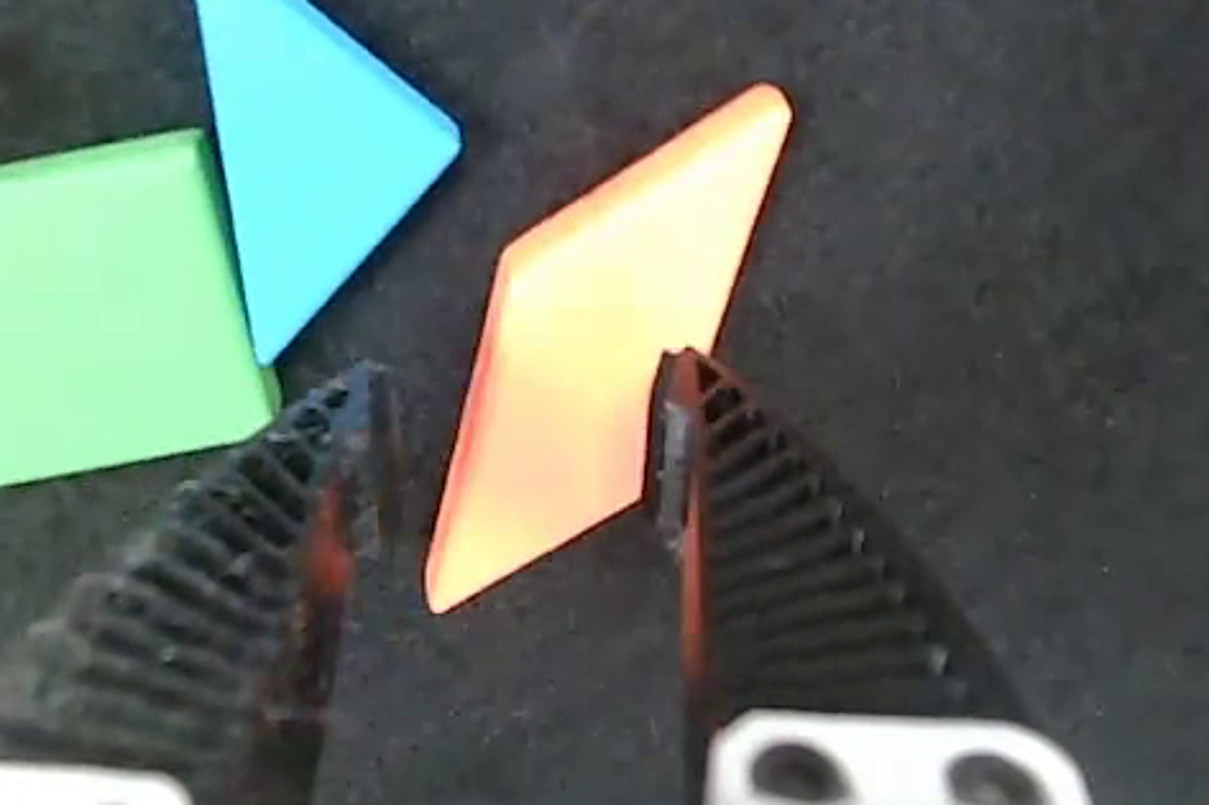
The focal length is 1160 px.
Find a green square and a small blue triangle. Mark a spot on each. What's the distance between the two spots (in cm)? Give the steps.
Green square: pixel (65, 284), depth: about 12.5 cm
Small blue triangle: pixel (333, 144), depth: about 12.0 cm
Gap across the image: about 3.3 cm
Depth gap = 12.5 - 12.0 = 0.5 cm
Distance = sqrt(gap across the image^2 + depth gap^2) = sqrt(3.3^2 + 0.5^2) = 3.3 cm
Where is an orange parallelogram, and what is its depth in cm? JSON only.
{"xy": [622, 279], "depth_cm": 13.2}
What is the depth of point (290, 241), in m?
0.123
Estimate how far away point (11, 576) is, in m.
0.148
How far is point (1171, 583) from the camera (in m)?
0.170
